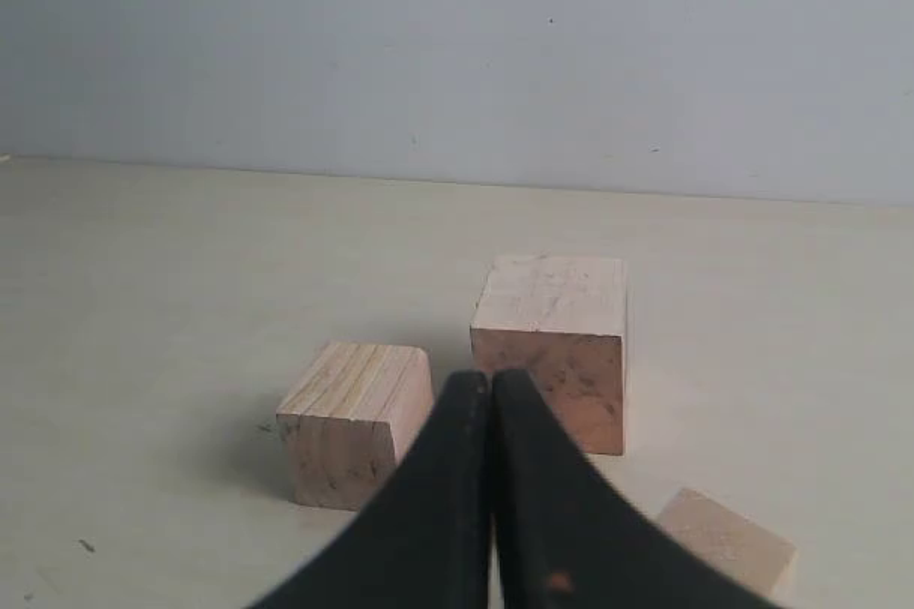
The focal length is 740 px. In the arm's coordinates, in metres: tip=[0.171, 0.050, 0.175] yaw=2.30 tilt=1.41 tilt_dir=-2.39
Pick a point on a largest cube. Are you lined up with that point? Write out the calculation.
Largest cube: pixel (551, 347)
Spot straight below the gripper: below the image
Offset right in the image ≈ 0.027 m
Offset up in the image ≈ 0.207 m
Image right, in the arm's axes = (cos(yaw), sin(yaw)) = (cos(2.30), sin(2.30)) = (-0.666, 0.746)
Image up, in the arm's axes = (-sin(yaw), cos(yaw)) = (-0.746, -0.666)
Move = offset right × image right + offset up × image up = 0.027 × (-0.666, 0.746) + 0.207 × (-0.746, -0.666) = (-0.172, -0.118) m
Goal = tip + move = (0.171, 0.050) + (-0.172, -0.118) = (-0.001, -0.068) m
Distance to move = √((-0.172)² + (-0.118)²) = 0.209 m
Lined up (within 0.02 m)? 0.209 ≥ 0.02, so no
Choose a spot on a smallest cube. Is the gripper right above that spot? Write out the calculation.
Smallest cube: pixel (725, 540)
Spot straight below the gripper: below the image
Offset right in the image ≈ 0.083 m
Offset up in the image ≈ 0.100 m
Image right, in the arm's axes = (cos(yaw), sin(yaw)) = (cos(2.30), sin(2.30)) = (-0.666, 0.746)
Image up, in the arm's axes = (-sin(yaw), cos(yaw)) = (-0.746, -0.666)
Move = offset right × image right + offset up × image up = 0.083 × (-0.666, 0.746) + 0.100 × (-0.746, -0.666) = (-0.130, -0.005) m
Goal = tip + move = (0.171, 0.050) + (-0.130, -0.005) = (0.041, 0.045) m
Distance to move = √((-0.130)² + (-0.005)²) = 0.130 m
Lined up (within 0.02 m)? 0.130 ≥ 0.02, so no
